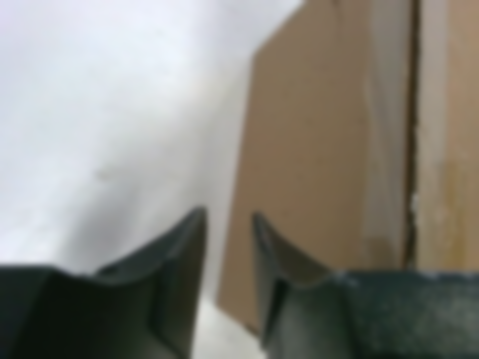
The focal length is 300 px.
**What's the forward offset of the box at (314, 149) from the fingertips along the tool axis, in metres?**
I'd say 0.054 m.

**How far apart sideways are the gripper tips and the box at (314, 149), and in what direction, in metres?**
Maybe 0.053 m right.

